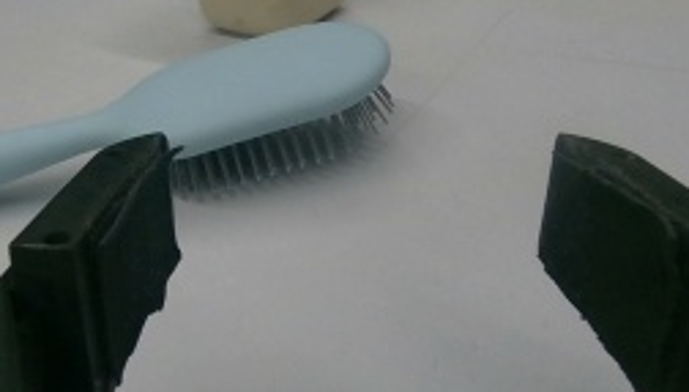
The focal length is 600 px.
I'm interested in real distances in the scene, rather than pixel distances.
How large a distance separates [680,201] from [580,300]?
0.90 inches

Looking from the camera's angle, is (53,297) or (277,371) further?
(277,371)

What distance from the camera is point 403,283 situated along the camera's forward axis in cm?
19.3

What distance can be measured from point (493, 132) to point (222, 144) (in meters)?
0.117

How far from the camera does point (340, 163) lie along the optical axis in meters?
0.249

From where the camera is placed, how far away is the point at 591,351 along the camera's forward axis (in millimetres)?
166

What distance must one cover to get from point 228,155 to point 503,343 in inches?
5.26

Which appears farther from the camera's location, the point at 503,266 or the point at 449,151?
the point at 449,151

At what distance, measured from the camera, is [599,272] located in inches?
3.56

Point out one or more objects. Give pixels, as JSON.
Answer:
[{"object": "hairbrush", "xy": [143, 121]}]

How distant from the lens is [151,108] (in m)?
0.226

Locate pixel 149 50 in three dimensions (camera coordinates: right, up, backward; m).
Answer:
(-0.126, 0.093, -0.371)

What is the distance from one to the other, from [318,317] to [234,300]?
0.029 m

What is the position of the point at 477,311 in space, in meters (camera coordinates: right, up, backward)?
(0.039, -0.034, -0.181)

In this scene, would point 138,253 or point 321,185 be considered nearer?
point 138,253

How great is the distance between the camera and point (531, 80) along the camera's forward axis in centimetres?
29.3

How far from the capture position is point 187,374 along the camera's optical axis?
171 millimetres

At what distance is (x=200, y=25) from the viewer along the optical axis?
39.9cm
